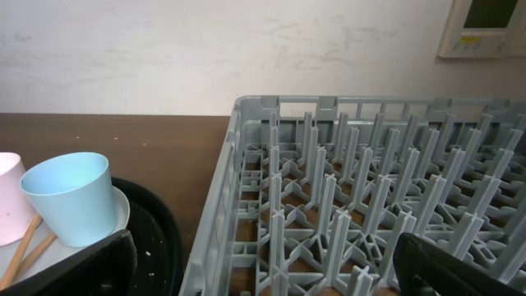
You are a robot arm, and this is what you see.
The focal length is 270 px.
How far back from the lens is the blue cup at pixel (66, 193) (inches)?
about 9.7in
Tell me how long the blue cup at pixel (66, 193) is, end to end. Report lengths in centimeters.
about 10.1cm
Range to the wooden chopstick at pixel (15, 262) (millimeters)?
about 246mm
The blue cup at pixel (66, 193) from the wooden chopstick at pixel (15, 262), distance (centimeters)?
about 8.0cm
